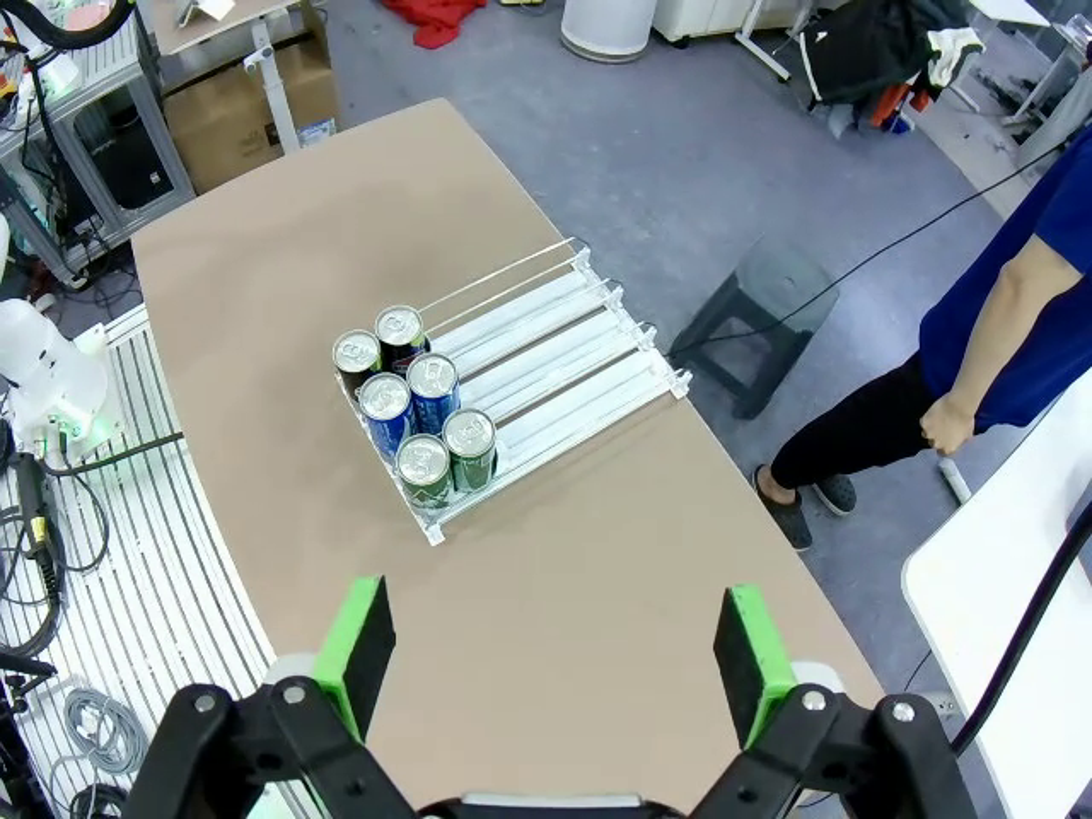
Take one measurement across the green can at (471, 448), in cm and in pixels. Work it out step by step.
Real span ~ 4.3 cm
Endpoints: (450, 454), (493, 444)
Span in the image = sqrt((493 - 450)**2 + (454 - 444)**2) = 44 px
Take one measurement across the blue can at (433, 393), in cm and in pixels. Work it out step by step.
Real span ~ 4.4 cm
Endpoints: (414, 398), (457, 387)
Span in the image = sqrt((457 - 414)**2 + (398 - 387)**2) = 44 px
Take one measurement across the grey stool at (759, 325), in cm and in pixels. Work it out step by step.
Real span ~ 27.3 cm
Endpoints: (717, 291), (798, 357)
Span in the image = sqrt((798 - 717)**2 + (357 - 291)**2) = 104 px
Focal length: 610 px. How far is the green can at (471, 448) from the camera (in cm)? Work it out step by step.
Distance = focal length * real span / span in the image = 610 * 4.3 / 44 = 59.6 cm
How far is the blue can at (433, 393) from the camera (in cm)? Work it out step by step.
Distance = focal length * real span / span in the image = 610 * 4.4 / 44 = 61.0 cm
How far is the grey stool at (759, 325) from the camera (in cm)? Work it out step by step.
Distance = focal length * real span / span in the image = 610 * 27.3 / 104 = 160.1 cm
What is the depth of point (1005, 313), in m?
0.67
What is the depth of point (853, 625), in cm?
161.8
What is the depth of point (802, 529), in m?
1.64
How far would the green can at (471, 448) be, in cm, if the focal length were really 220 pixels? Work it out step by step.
Distance = focal length * real span / span in the image = 220 * 4.3 / 44 = 21.5 cm
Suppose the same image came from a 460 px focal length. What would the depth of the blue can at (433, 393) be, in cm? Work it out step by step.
Distance = focal length * real span / span in the image = 460 * 4.4 / 44 = 46.0 cm
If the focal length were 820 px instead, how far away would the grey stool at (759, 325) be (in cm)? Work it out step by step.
Distance = focal length * real span / span in the image = 820 * 27.3 / 104 = 215.2 cm
